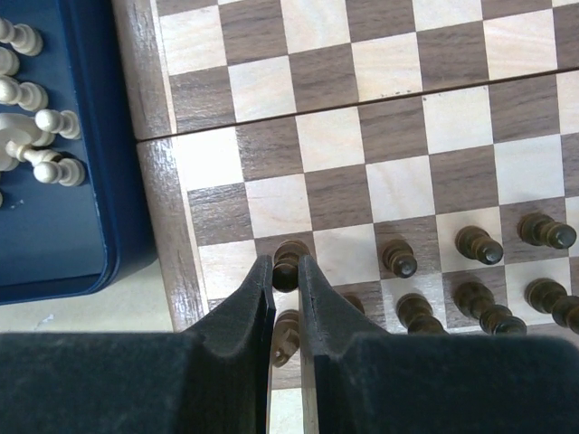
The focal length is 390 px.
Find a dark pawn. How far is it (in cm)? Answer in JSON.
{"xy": [547, 297], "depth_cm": 18.0}
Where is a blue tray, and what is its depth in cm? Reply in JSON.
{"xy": [66, 239], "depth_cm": 24.0}
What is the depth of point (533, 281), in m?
0.193
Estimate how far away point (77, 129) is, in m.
0.223
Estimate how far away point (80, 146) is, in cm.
23.1
